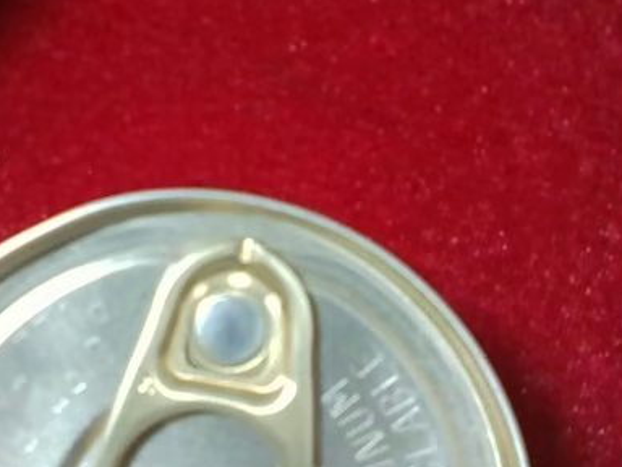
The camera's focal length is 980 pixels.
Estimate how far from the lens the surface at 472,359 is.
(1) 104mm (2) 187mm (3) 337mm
1
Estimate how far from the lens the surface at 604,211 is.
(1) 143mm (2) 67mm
1
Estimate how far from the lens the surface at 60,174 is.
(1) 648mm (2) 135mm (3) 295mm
2
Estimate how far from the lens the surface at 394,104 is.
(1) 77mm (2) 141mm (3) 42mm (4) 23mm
2
